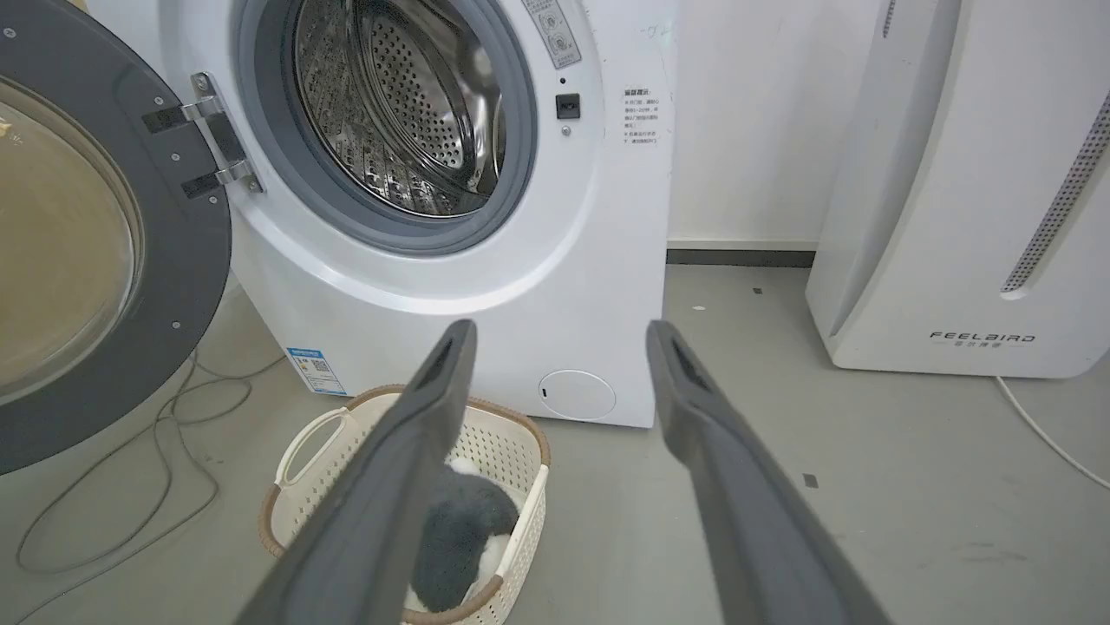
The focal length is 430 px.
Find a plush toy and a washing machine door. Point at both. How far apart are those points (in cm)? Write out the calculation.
Plush toy: at (468, 530), depth ~ 44.2 cm
Washing machine door: at (192, 261), depth ~ 47.8 cm
Offset across the image ~ 43.3 cm
Depth offset = 47.8 - 44.2 = 3.6 cm
Distance = sqrt(offset across the image**2 + depth offset**2) = sqrt(43.3**2 + 3.6**2) = 43.4 cm
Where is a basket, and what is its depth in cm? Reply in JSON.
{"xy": [512, 452], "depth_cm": 54.9}
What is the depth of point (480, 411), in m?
0.554
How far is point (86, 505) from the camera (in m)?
0.655
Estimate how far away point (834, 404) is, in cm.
66.9
